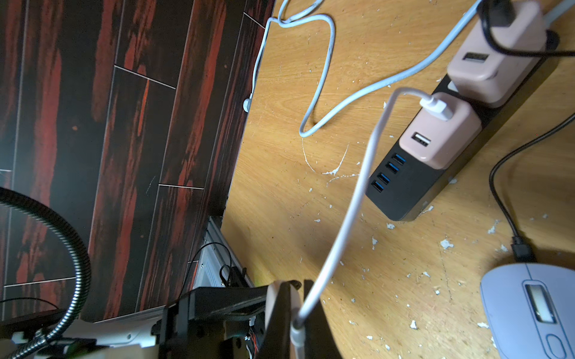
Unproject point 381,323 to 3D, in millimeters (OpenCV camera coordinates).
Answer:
(95, 143, 212)

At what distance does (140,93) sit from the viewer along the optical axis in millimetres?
443

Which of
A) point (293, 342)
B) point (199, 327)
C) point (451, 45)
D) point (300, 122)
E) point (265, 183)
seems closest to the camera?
point (293, 342)

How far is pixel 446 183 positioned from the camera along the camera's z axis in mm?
178

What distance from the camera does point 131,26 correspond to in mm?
404

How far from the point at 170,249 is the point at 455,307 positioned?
25.48 inches

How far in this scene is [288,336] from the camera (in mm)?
72

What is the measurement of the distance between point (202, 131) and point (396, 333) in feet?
1.800

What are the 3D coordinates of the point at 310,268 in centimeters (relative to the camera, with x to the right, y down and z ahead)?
(2.9, 12.4, 29.4)

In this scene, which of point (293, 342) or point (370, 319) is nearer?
point (293, 342)

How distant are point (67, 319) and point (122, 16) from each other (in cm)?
48.8

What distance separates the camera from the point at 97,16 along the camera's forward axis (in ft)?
1.226

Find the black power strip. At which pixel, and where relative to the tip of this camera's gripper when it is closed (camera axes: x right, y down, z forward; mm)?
[414, 189], offset (102, -42, 81)

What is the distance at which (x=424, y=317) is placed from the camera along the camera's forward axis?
184 mm

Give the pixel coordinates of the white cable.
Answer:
[353, 211]

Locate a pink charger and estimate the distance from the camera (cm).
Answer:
[439,136], 13.1 cm

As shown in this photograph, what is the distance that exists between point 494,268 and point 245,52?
613 millimetres

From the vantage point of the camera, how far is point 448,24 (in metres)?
0.196

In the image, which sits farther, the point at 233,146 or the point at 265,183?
the point at 233,146

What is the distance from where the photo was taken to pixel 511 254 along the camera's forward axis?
0.150 metres
